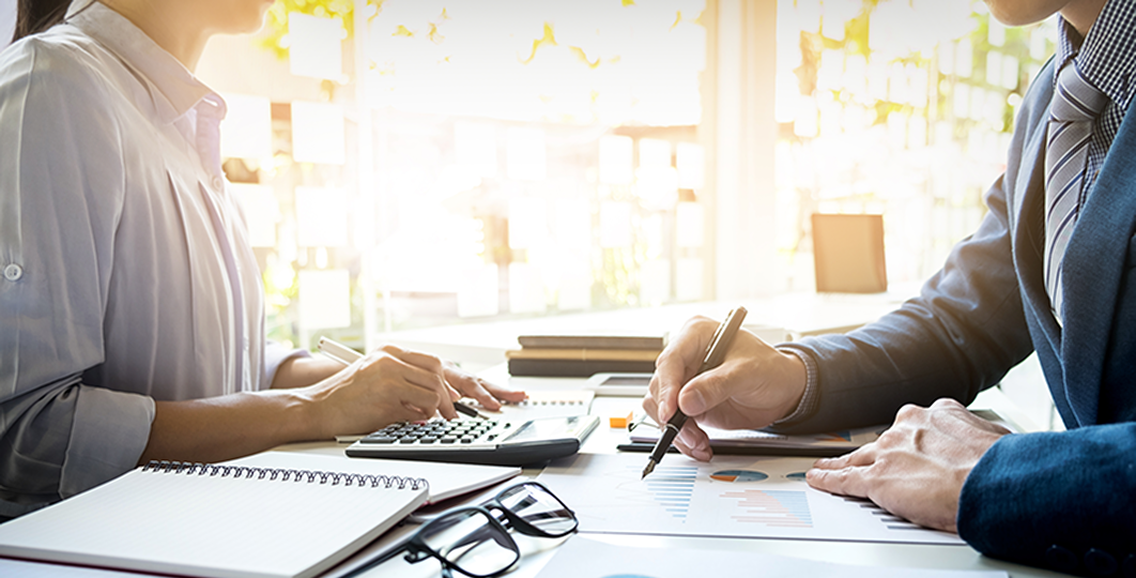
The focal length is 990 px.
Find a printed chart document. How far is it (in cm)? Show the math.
Pixel: (720, 499)
Endpoints: (536, 477), (963, 543)
Size in pixels = √((963 − 536)² + (543 − 477)²) = 432 px
Actual size ≈ 26.0 cm
Depth = focal length × actual size ÷ size in pixels = 990 × 26.0 ÷ 432 = 59.6 cm
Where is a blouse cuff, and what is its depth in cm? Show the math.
Pixel: (105, 437)
Endpoints: (65, 498), (133, 394)
Size in pixels = √((133 − 65)² + (498 − 394)²) = 124 px
Actual size ≈ 9.0 cm
Depth = focal length × actual size ÷ size in pixels = 990 × 9.0 ÷ 124 = 71.9 cm
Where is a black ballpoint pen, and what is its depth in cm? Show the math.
Pixel: (707, 364)
Endpoints: (643, 475), (740, 307)
Size in pixels = √((740 − 643)² + (475 − 307)²) = 194 px
Actual size ≈ 14.6 cm
Depth = focal length × actual size ÷ size in pixels = 990 × 14.6 ÷ 194 = 74.5 cm
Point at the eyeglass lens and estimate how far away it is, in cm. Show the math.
Pixel: (538, 508)
Endpoints: (505, 490), (574, 528)
Size in pixels = √((574 − 505)² + (528 − 490)²) = 79 px
Actual size ≈ 4.5 cm
Depth = focal length × actual size ÷ size in pixels = 990 × 4.5 ÷ 79 = 56.4 cm
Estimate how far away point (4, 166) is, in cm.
72.2
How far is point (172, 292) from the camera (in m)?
0.836
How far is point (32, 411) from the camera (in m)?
0.698
